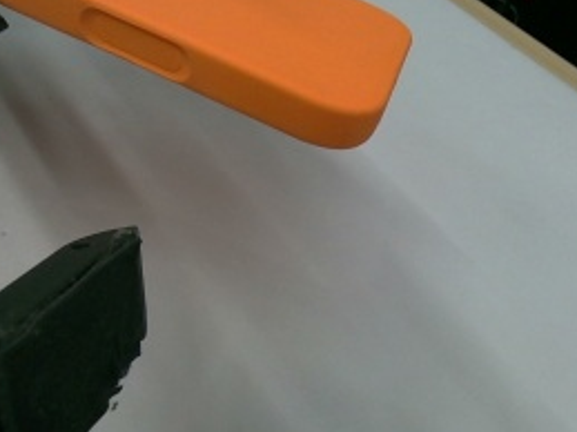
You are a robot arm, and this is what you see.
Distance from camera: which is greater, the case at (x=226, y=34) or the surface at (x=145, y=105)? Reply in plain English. That would be the surface at (x=145, y=105).
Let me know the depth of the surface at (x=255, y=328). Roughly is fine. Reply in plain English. It's about 0.17 meters away.
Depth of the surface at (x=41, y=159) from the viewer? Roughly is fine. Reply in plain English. Around 0.20 meters.
